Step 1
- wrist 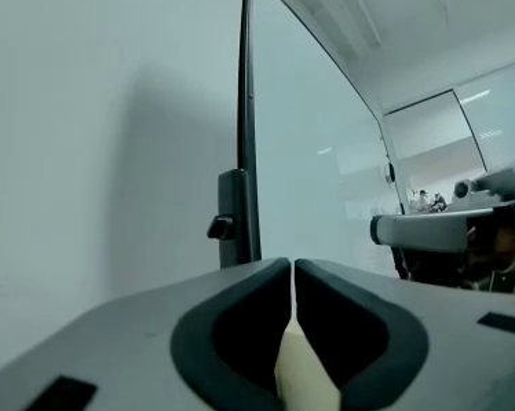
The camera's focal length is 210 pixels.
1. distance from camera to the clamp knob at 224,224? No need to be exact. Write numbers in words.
Seventeen centimetres
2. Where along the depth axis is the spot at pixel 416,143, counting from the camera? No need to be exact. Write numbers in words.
One hundred seventy-nine centimetres
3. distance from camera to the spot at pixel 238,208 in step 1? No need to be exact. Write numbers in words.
Seventeen centimetres
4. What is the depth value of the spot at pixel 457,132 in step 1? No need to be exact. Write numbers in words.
One hundred forty-four centimetres
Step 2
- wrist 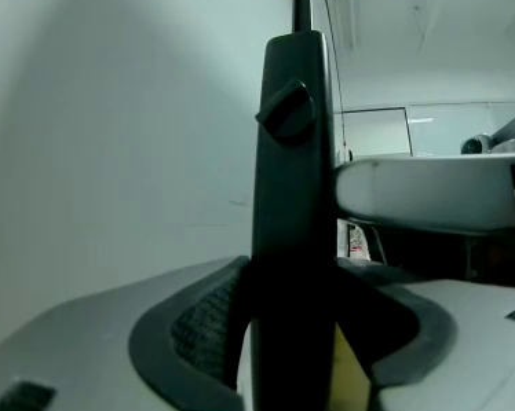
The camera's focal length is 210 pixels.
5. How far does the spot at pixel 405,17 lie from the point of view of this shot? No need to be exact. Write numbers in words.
One hundred thirty-eight centimetres
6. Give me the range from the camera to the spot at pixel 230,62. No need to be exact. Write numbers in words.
Fifty-five centimetres
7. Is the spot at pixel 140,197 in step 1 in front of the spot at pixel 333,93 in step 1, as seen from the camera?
Yes
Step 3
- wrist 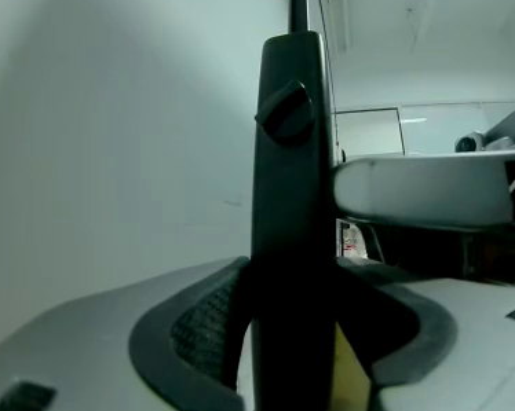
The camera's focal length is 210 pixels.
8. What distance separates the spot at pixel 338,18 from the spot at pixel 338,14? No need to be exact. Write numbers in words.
Six centimetres
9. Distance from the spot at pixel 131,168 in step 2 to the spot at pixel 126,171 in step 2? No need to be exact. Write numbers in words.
One centimetre
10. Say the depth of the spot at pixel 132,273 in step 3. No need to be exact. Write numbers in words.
Thirty-seven centimetres
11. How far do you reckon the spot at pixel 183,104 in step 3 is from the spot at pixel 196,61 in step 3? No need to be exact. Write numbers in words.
Thirteen centimetres
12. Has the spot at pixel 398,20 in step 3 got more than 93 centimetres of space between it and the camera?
Yes
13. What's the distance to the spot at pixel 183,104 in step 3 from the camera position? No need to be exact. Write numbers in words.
Forty-five centimetres
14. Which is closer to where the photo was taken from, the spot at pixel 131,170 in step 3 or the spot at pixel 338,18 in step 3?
The spot at pixel 131,170 in step 3
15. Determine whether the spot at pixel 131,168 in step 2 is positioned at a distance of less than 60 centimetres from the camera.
Yes
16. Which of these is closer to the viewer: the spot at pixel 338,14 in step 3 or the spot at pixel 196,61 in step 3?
The spot at pixel 196,61 in step 3
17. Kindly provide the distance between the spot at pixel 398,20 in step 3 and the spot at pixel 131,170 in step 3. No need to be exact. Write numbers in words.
Three hundred four centimetres
